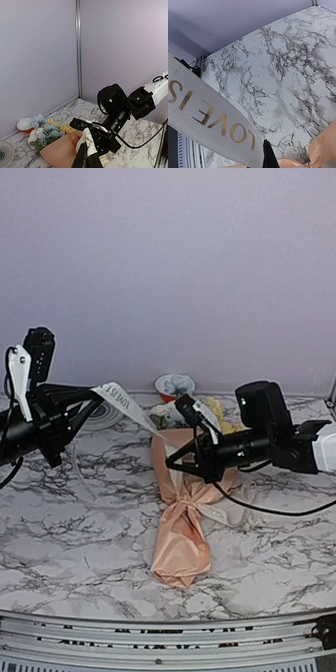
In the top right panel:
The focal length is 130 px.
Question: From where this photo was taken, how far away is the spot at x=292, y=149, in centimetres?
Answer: 23.1 cm

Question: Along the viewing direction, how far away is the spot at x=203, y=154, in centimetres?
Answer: 30.5 cm

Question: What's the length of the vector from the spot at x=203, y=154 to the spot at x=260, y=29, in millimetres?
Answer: 575 mm

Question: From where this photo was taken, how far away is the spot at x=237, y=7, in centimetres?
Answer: 55.3 cm

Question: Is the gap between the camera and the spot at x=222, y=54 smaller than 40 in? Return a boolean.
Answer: True

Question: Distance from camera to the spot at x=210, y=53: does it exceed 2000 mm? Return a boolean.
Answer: False

